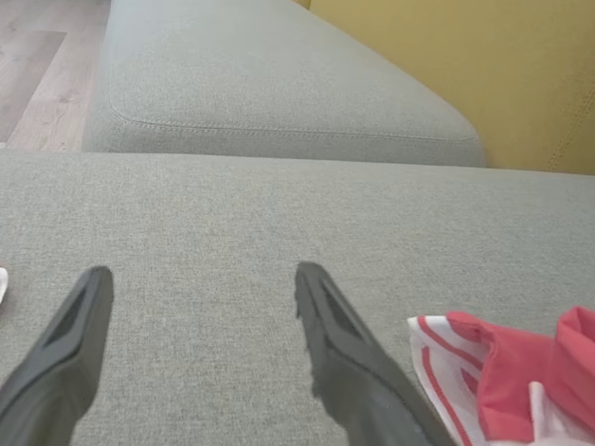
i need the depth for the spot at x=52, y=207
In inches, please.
11.4 in.
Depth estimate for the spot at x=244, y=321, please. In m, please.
0.237 m.
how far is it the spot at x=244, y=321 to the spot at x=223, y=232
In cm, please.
8.0 cm.
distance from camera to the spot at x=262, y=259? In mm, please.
283 mm.
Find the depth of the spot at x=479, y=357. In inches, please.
8.6 in.
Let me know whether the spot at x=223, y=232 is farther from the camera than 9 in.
Yes.
